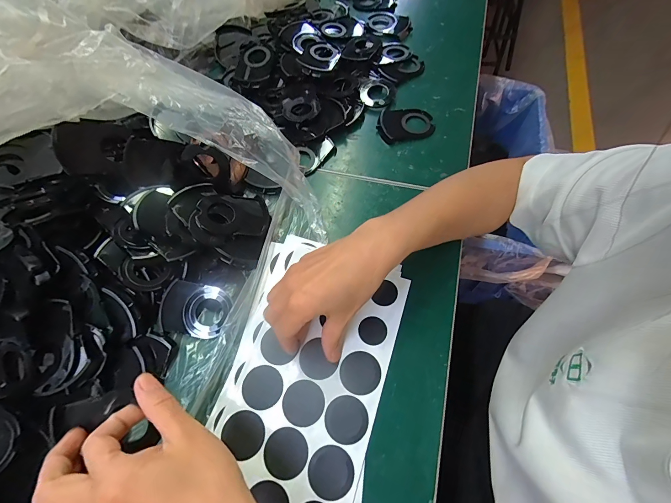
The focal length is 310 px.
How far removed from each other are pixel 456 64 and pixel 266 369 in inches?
20.02

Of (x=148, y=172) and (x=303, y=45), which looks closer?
(x=148, y=172)

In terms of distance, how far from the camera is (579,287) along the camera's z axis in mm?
276

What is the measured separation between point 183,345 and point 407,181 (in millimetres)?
328

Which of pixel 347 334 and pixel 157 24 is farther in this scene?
pixel 157 24

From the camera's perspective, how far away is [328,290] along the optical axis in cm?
26.5

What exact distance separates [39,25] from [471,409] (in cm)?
70.9

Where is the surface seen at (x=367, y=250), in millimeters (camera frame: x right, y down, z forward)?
(27, -1, 268)

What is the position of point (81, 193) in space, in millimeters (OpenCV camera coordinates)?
(-272, -62, 337)

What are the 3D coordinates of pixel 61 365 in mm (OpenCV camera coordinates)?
(-249, 103, 286)

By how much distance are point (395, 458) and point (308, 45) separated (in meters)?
0.565

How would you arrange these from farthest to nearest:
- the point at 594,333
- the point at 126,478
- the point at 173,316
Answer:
the point at 173,316 > the point at 594,333 > the point at 126,478

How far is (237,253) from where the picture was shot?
0.356 meters

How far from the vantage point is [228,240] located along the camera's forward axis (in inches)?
14.09

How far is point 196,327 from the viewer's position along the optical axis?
0.339m

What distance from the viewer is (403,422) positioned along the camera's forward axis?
29.5 centimetres

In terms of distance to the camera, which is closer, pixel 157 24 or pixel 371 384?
pixel 371 384

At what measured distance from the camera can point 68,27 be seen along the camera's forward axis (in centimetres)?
35.9

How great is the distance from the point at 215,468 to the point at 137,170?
0.326 m

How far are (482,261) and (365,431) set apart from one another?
554mm

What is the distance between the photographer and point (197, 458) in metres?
0.211

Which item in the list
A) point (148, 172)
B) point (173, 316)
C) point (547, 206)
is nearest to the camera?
point (547, 206)

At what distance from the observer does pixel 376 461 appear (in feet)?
0.921
